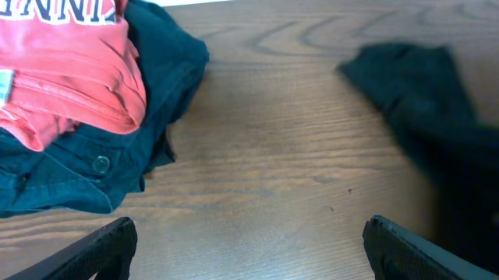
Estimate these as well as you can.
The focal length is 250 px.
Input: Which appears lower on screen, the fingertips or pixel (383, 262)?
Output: pixel (383, 262)
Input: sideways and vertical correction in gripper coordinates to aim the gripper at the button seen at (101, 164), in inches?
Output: 5.7 in to the left; 2.2 in down
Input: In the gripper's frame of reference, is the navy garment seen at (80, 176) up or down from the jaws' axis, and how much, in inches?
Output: 2.4 in down
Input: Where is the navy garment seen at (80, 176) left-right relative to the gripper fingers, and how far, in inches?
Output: 6.3 in to the left
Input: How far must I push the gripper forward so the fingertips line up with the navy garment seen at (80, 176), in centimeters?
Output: 12.5 cm
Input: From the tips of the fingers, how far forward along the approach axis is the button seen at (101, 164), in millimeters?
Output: 138 mm
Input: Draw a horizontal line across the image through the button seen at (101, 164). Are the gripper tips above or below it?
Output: below
